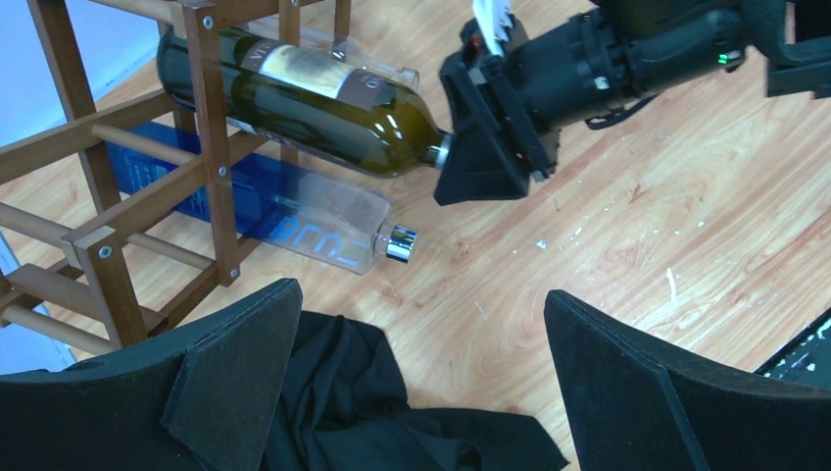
You're trying to reach the wine rack at (x=102, y=299). Move left or right? left
What is the remaining forward travel for the fingers to reach the black cloth at (x=347, y=426) (cm)? about 3.1 cm
How far is the black cloth at (x=347, y=426) laterally from where the fingertips are (cm)? left: 6.7 cm
